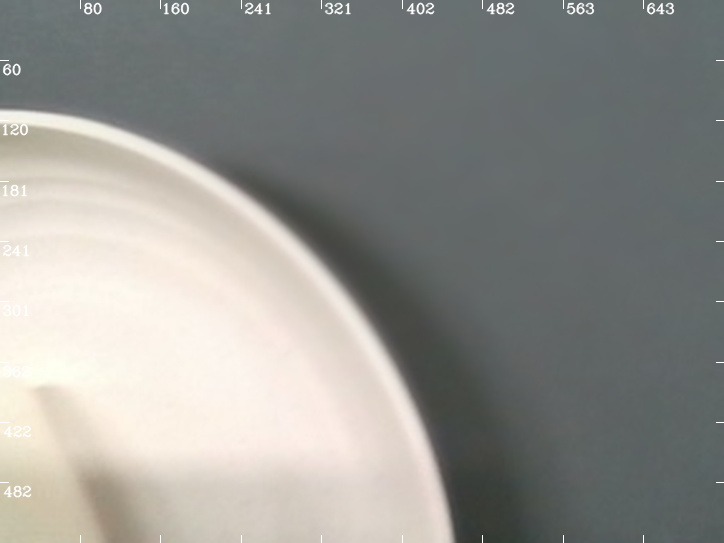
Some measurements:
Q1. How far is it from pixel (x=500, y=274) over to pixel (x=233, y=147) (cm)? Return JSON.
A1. {"value_cm": 7}

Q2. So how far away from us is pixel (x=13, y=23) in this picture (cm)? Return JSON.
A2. {"value_cm": 23}

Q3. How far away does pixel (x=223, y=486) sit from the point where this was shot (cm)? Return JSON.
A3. {"value_cm": 22}

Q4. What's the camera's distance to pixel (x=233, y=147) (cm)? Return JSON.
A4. {"value_cm": 22}

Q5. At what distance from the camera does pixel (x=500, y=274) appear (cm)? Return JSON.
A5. {"value_cm": 21}

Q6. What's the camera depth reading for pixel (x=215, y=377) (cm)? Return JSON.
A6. {"value_cm": 22}

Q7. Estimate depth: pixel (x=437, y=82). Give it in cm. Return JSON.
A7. {"value_cm": 21}

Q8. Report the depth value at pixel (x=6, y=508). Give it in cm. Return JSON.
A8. {"value_cm": 20}

